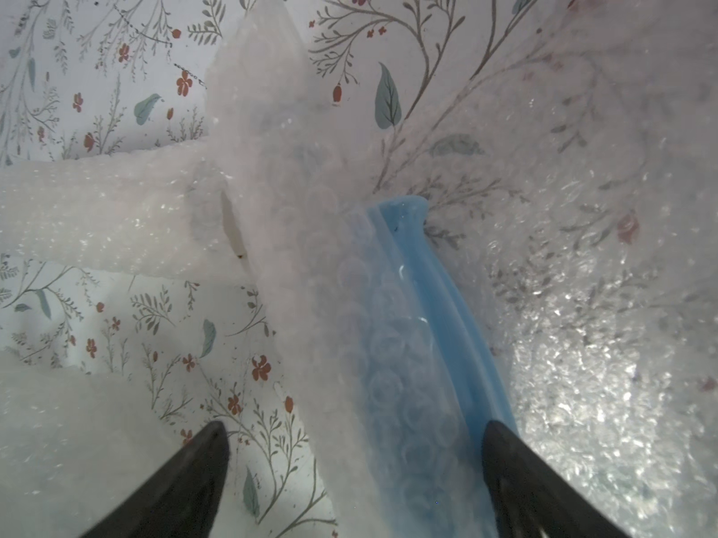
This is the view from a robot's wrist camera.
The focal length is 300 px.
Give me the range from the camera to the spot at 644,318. The depth is 11.7 cm.
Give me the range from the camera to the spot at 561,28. The depth is 12.5 cm.
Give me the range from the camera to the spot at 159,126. The depth is 22.7 cm.
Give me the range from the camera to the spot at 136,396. The depth is 24.8 cm.
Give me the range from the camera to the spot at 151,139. The depth is 23.1 cm.
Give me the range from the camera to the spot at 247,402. The depth is 20.2 cm.
